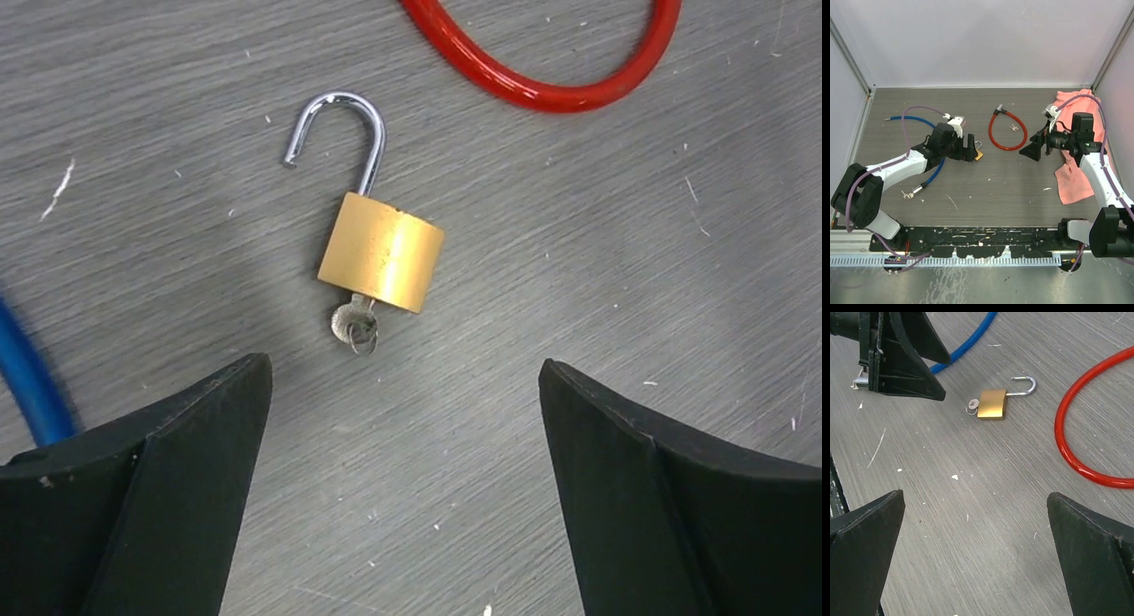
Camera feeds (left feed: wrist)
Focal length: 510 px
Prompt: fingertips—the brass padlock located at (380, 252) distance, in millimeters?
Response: 75 millimeters

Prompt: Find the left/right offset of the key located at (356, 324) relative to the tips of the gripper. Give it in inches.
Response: 0.8 inches to the left

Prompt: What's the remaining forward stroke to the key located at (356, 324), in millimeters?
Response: 50 millimeters

